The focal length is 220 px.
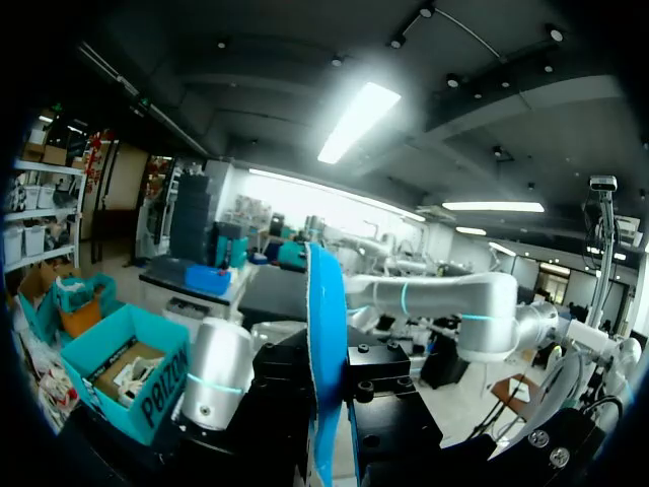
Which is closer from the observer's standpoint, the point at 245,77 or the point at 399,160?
the point at 245,77

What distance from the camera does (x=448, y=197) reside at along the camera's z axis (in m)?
4.373

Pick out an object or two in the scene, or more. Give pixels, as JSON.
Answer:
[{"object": "insole", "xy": [327, 344]}]

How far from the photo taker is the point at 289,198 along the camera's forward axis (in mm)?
4973

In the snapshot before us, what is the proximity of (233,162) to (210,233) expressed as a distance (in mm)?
3703

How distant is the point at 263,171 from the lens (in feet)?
15.501

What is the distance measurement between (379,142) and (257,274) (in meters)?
2.846

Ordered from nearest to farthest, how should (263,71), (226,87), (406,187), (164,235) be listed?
(263,71) → (226,87) → (164,235) → (406,187)

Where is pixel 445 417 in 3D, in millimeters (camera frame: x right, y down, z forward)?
(1022, 1494, 1257)

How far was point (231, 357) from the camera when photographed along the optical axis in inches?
11.05

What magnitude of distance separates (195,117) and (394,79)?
336.6 centimetres

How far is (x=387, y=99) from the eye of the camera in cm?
135.9

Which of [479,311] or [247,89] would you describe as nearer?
[479,311]

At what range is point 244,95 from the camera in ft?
8.168

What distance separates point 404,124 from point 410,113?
8.89 inches

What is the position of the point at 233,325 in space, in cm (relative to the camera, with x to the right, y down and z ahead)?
(-16.2, 12.6, 31.8)

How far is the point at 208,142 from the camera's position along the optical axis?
361.7 centimetres

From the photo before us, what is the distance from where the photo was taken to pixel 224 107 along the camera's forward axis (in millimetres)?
2830
